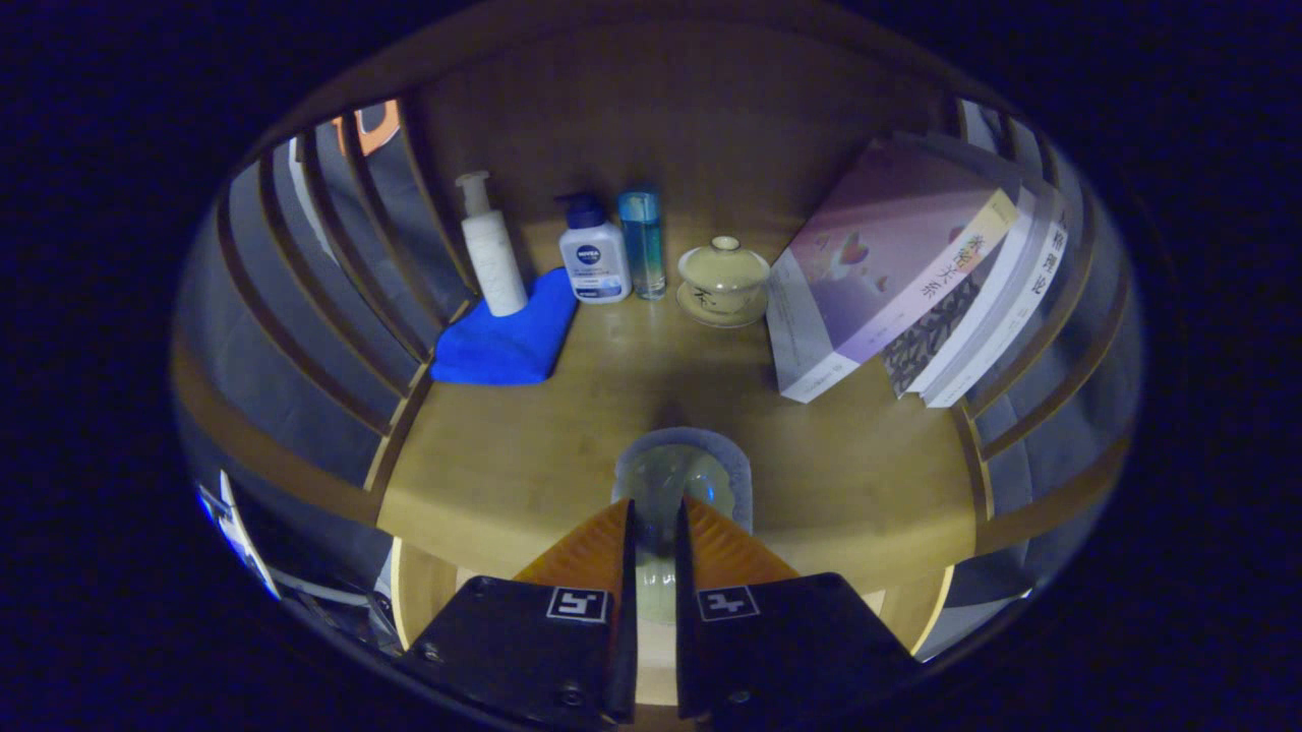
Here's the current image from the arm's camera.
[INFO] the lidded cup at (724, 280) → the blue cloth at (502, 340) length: 20.9 cm
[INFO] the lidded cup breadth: 7.5 cm
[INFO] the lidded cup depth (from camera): 26.2 cm
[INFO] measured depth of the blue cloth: 28.0 cm
